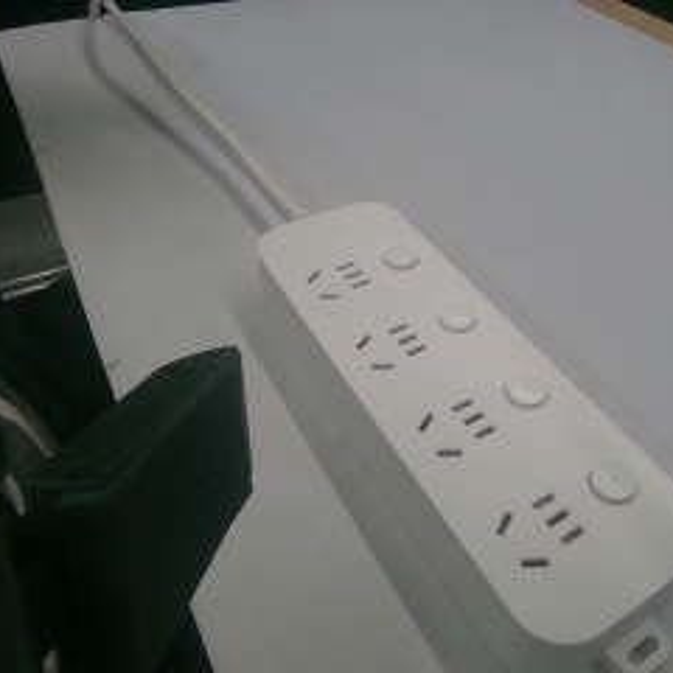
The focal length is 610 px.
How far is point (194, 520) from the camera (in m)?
0.08
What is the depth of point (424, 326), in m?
0.23
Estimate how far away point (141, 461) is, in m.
0.07
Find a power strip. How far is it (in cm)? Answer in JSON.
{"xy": [553, 525], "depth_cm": 17.6}
